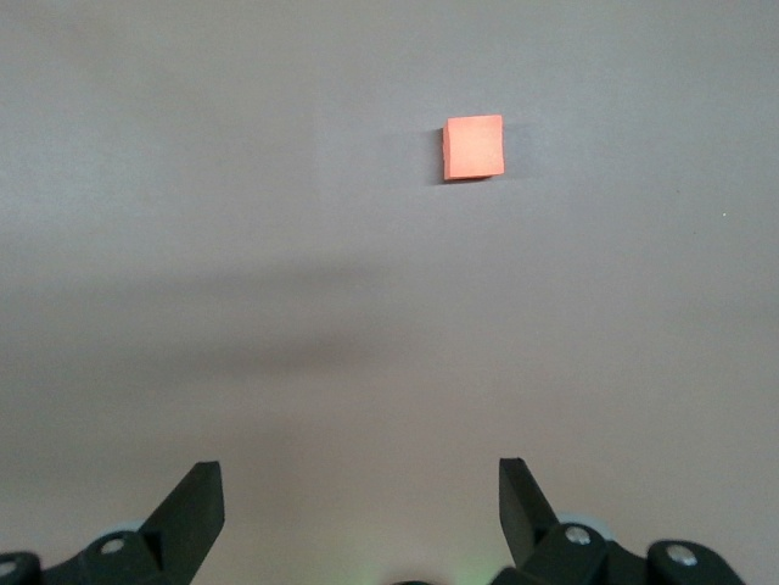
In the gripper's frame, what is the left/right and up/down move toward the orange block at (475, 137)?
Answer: It's 10.8 centimeters right and 19.3 centimeters up.
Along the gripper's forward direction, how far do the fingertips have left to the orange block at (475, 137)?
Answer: Still 39.2 centimeters.
